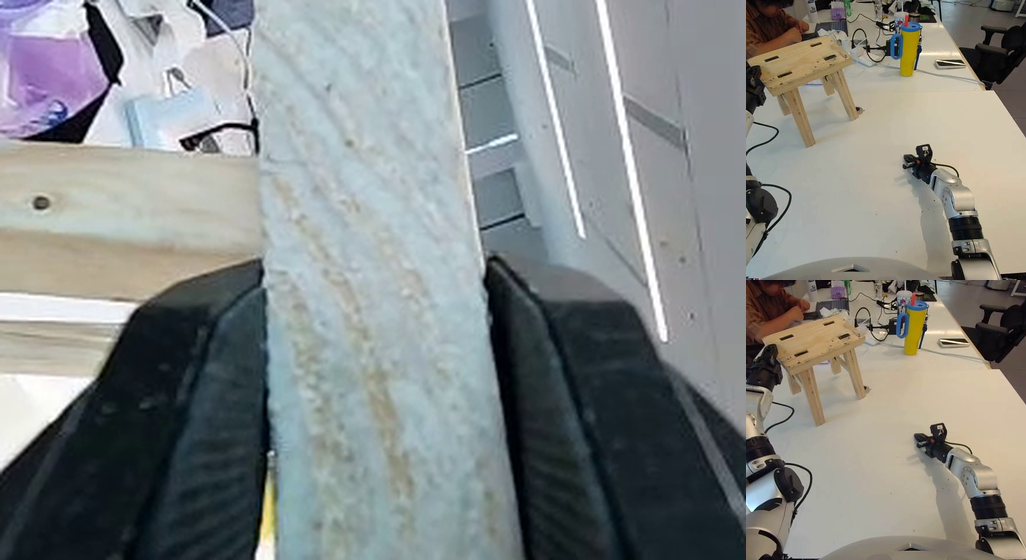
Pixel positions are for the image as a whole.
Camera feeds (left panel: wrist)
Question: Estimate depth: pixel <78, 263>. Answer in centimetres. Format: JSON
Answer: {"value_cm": 11.9}

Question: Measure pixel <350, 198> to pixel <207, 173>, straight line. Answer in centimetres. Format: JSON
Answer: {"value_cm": 3.8}

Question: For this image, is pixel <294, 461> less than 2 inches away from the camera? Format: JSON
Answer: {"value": false}

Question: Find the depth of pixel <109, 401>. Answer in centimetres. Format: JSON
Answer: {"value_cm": 6.3}

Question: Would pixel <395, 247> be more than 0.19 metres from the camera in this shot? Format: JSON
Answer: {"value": false}

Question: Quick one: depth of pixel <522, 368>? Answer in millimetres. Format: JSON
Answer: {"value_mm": 72}

